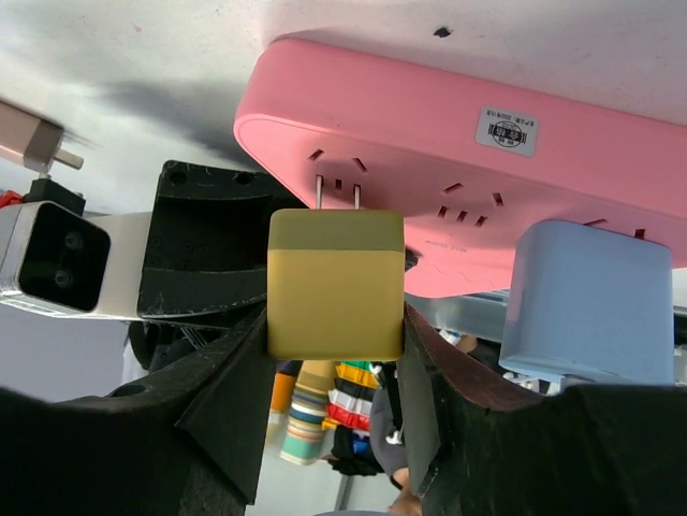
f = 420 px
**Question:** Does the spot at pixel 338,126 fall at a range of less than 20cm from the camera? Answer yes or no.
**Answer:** Yes.

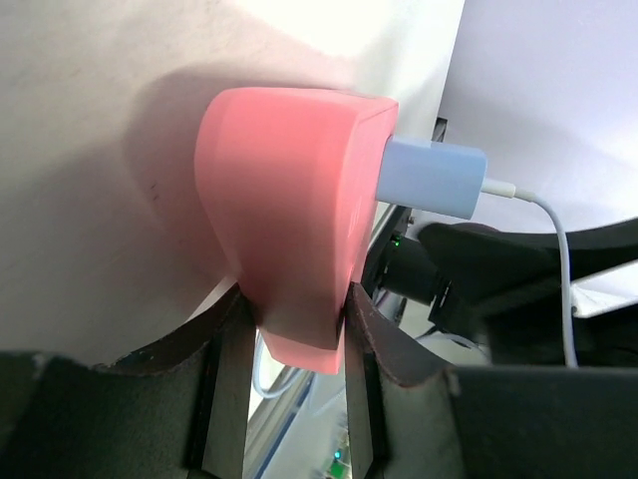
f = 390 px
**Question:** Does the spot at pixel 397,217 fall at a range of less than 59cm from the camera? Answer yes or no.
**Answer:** Yes.

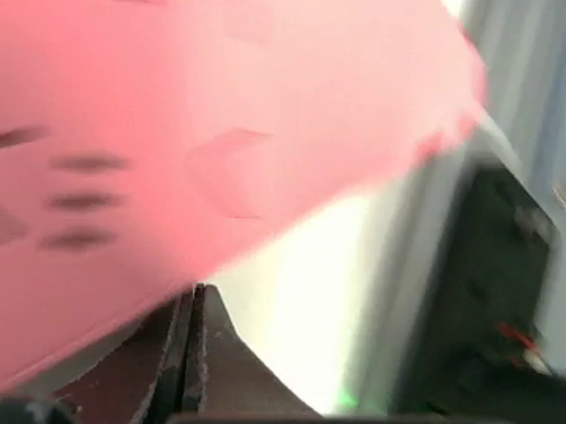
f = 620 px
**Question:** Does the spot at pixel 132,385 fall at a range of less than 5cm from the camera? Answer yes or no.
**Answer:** No.

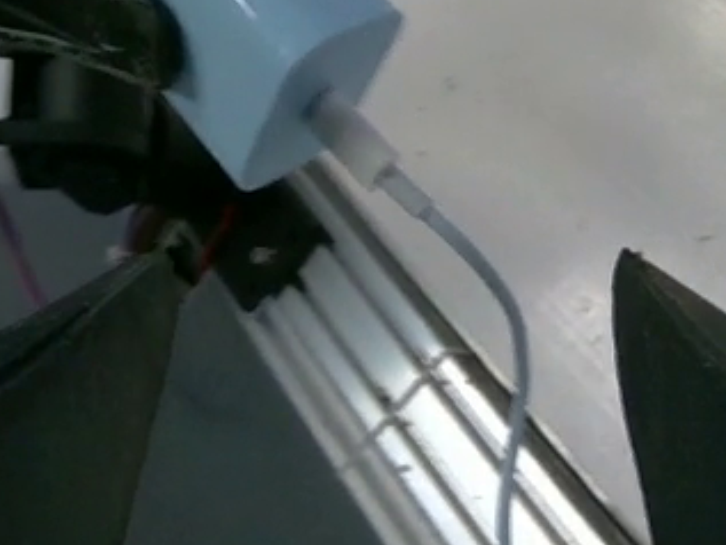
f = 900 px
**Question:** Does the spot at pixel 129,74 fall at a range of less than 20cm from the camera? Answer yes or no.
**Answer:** Yes.

